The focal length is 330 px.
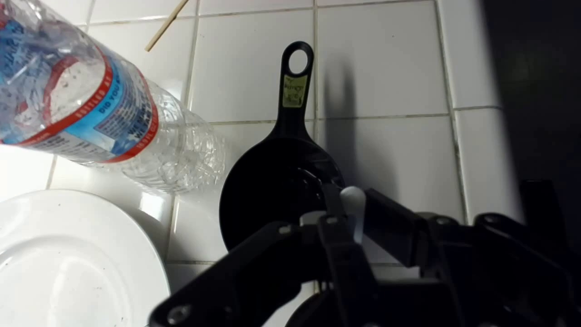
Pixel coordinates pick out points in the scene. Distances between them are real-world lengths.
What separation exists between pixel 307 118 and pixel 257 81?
2.26 inches

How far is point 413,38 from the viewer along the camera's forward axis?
0.280 m

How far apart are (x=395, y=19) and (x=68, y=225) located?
310mm

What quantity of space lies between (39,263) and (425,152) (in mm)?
301

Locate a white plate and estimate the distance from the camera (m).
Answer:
(73, 272), 0.246 m

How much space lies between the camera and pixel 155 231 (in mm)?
256

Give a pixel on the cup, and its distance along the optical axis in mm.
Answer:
(272, 181), 252 mm

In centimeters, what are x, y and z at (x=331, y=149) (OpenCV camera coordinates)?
(3.0, -1.3, 25.9)

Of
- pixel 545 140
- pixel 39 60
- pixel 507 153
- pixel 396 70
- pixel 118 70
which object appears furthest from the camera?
pixel 545 140

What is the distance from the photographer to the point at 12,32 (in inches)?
4.35

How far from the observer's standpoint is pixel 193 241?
0.250 meters

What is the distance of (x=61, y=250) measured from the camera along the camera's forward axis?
0.822ft

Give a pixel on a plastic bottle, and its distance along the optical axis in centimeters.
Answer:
(123, 109), 14.4 centimeters

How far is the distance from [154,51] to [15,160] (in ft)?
0.507

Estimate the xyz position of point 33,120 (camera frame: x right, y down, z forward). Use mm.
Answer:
(-97, -17, 125)

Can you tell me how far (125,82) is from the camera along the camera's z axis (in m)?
0.145

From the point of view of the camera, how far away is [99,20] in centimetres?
33.1

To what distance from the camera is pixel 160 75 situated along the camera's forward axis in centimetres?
30.2

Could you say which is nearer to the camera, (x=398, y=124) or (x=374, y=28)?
(x=398, y=124)

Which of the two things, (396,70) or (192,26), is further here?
(192,26)
